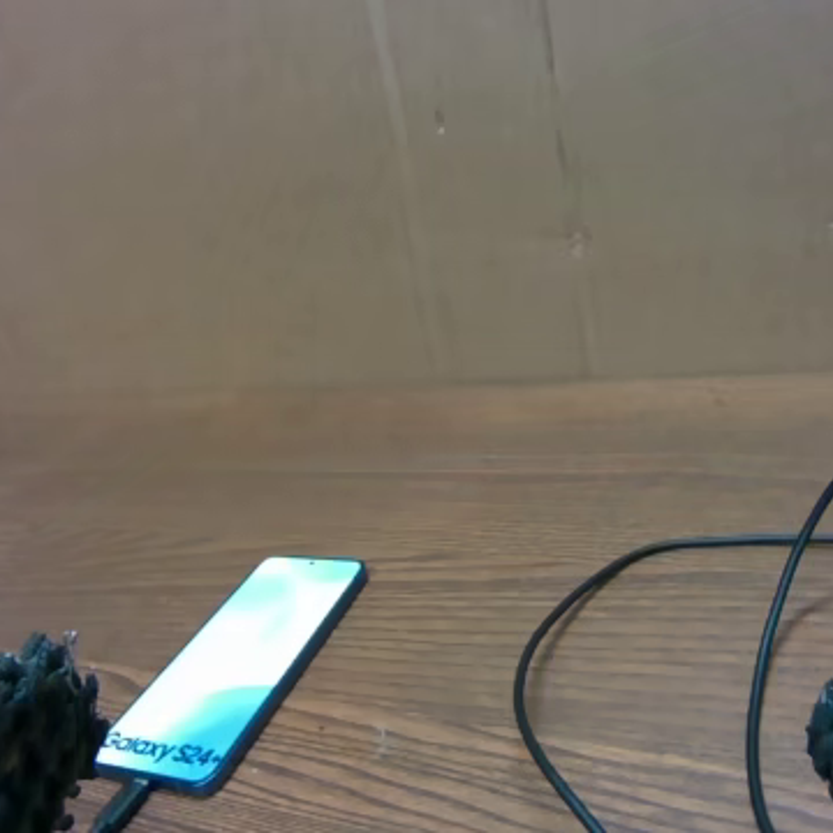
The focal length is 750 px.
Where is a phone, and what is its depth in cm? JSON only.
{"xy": [186, 732], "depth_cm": 34.7}
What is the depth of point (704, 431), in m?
0.533
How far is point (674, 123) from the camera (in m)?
0.548
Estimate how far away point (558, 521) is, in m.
0.464
